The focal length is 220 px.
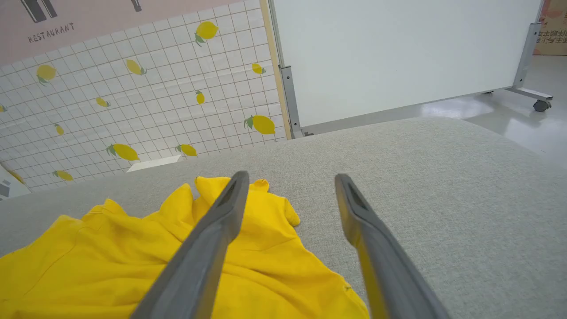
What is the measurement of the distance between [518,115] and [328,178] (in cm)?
112.0

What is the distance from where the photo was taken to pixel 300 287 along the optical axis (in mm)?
152

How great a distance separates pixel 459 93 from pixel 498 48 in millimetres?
230

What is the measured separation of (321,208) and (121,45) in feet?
2.760

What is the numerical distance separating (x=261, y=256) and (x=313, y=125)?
0.938m

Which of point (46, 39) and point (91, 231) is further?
point (46, 39)

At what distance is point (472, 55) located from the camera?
3.063 feet

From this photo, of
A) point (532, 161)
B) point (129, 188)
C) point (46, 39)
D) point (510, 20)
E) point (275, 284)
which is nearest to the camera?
point (275, 284)

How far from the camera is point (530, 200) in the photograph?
20.6 centimetres

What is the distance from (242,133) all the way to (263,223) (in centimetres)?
72.8

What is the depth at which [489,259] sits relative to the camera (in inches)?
6.46

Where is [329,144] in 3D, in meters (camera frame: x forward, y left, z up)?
(0.342, -0.070, 0.024)

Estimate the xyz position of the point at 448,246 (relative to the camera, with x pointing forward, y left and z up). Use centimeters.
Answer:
(17.6, -13.3, -7.1)

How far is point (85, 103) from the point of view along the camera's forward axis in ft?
2.521

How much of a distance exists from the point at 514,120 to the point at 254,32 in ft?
3.489

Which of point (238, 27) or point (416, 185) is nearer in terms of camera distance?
point (416, 185)

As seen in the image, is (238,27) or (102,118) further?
(102,118)

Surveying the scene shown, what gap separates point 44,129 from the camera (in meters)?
0.803

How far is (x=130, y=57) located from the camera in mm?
704

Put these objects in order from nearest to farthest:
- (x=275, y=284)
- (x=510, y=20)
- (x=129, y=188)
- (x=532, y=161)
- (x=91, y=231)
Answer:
1. (x=275, y=284)
2. (x=91, y=231)
3. (x=532, y=161)
4. (x=129, y=188)
5. (x=510, y=20)

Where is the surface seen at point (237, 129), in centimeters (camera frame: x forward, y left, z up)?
(86.1, 18.8, 12.0)

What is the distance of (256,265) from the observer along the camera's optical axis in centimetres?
16.3

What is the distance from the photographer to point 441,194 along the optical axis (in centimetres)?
22.4
